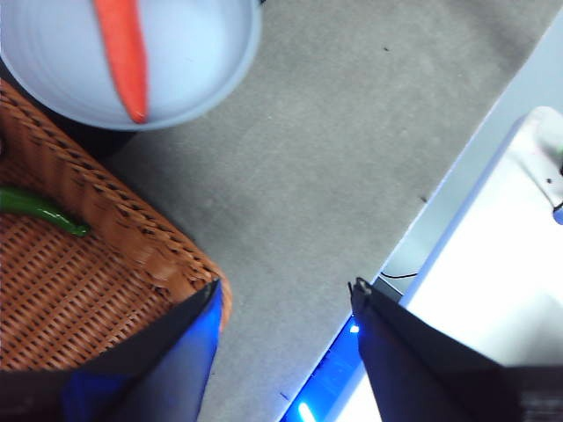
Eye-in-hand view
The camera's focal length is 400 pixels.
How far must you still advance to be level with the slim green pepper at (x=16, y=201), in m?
0.164 m
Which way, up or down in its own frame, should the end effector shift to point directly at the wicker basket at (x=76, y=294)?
down
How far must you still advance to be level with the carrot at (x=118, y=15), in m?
0.265 m
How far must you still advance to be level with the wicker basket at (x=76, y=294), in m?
0.154 m
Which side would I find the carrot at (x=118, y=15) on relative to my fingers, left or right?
left
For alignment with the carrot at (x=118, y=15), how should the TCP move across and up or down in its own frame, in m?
0.145 m left and 0.109 m up
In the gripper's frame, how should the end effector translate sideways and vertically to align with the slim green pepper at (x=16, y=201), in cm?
20.0 cm left and 2.5 cm down
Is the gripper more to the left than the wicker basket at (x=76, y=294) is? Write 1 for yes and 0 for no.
0
